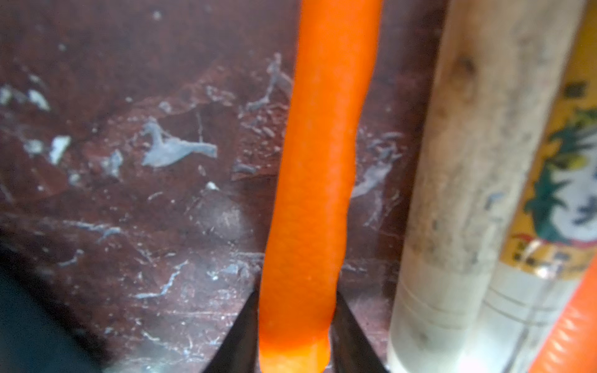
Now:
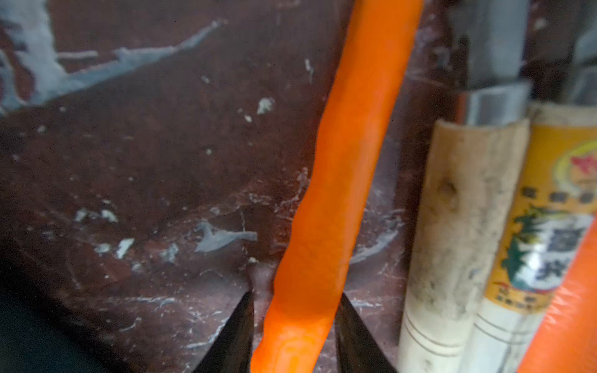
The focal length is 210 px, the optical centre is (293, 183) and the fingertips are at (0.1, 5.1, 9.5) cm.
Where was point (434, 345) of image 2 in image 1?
[432, 312]
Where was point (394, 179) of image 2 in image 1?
[390, 85]
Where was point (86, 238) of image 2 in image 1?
[14, 130]
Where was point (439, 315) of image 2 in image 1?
[441, 267]
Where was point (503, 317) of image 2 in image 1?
[521, 286]
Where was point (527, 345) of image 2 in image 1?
[550, 328]
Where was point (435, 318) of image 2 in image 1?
[436, 273]
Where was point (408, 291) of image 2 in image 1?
[405, 244]
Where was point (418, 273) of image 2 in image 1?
[417, 214]
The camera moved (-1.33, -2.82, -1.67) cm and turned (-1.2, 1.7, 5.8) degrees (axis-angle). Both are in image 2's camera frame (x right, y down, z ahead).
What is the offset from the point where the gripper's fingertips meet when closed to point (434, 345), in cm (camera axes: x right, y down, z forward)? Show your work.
Same point in image 1: (432, 312)
Lens distortion: small
Without the rotation = (432, 312) rotated by (1.2, -1.7, -5.8) degrees = (433, 290)
Parallax in y = 290 − 345 = -55 px
Pixels from centre = 290 − 183 = 107 px
Depth = (focal length × move down − pixels from centre × move ahead) ÷ parallax = (210 × (-2.82) − 107 × (-1.67)) ÷ (-55) = (-592.2 − (-178.69)) ÷ (-55) = -413.51 ÷ (-55) = 7.5 cm
Right of the camera ≈ 5.1 cm
Down from the camera ≈ 5.4 cm
Offset = (right, down, depth) − fingertips = (5.1, 5.4, 7.5) − (0.1, 5.1, 9.5) = (5.0, 0.3, -2.0) cm
If I closed now, would that point be between the fingertips? no
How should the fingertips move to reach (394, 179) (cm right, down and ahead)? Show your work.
Same point in image 1: (390, 85)
Lens distortion: small
Without the rotation = (390, 85) rotated by (1.2, -1.7, -5.8) degrees = (373, 72)
Parallax in y = 72 − 179 = -107 px
Pixels from centre = 72 − 183 = -111 px
Depth = (focal length × move down − pixels from centre × move ahead) ÷ parallax = (210 × (-2.82) − (-111) × (-1.67)) ÷ (-107) = (-592.2 − 185.37) ÷ (-107) = -777.57 ÷ (-107) = 7.3 cm
Right of the camera = (x − centre x) × depth ÷ focal length = (394 − 293) × 7.3 ÷ 210 = 3.5 cm
Down from the camera = (y − centre y) × depth ÷ focal length = (179 − 183) × 7.3 ÷ 210 = -0.1 cm
Offset = (right, down, depth) − fingertips = (3.5, -0.1, 7.3) − (0.1, 5.1, 9.5) = (3.4, -5.2, -2.2) cm
If I closed now, would that point be between the fingertips? no
